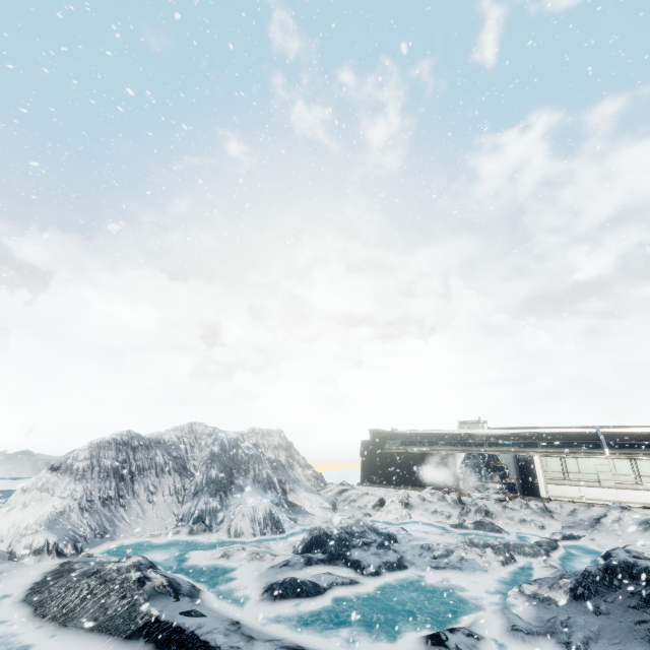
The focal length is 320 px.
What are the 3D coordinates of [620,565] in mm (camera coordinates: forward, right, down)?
(9461, 8589, 6992)

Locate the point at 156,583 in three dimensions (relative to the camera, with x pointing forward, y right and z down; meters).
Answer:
(10.01, -5.18, 7.96)

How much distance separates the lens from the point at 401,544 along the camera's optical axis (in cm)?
1540

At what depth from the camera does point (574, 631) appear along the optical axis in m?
8.17

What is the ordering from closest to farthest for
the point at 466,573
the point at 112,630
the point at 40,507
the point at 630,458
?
the point at 112,630
the point at 466,573
the point at 40,507
the point at 630,458

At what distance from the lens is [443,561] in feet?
42.7

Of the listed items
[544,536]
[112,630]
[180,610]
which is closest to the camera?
[112,630]

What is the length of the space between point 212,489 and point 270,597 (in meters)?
11.5

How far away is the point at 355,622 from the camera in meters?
9.42

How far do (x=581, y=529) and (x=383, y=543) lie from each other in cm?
1184

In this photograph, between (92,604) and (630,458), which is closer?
(92,604)

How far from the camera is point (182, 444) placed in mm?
25000

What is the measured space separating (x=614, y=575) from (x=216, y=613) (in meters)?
11.4

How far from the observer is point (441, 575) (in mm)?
12133

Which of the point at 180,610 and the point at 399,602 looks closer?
the point at 180,610

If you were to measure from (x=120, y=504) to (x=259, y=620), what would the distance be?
13045mm

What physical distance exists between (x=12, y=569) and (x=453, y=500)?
2252cm

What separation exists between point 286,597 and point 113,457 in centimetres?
1502

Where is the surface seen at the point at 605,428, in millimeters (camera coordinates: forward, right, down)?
(24266, 20967, 7697)

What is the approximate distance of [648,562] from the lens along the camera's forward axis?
9336mm

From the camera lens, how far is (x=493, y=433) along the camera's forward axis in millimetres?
27234

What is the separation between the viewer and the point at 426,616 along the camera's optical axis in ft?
31.8

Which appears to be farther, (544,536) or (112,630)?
(544,536)
